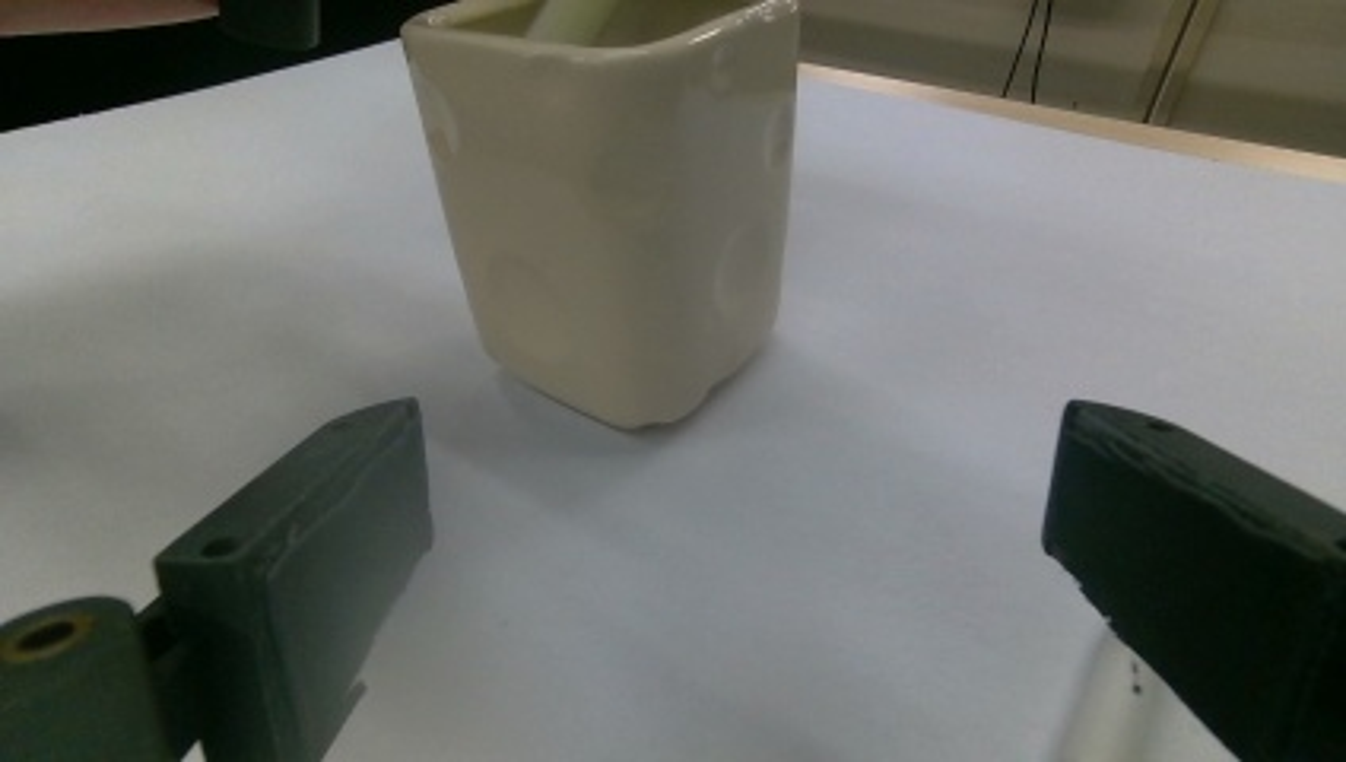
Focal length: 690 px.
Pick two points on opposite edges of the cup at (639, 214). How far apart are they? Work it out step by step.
Physical span ~ 9.3 cm
Edge pixels: (446, 214), (785, 214)
Apparent span = 785 - 446 = 339 px
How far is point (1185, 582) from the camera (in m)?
0.064
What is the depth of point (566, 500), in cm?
18.9
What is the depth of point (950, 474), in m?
0.190
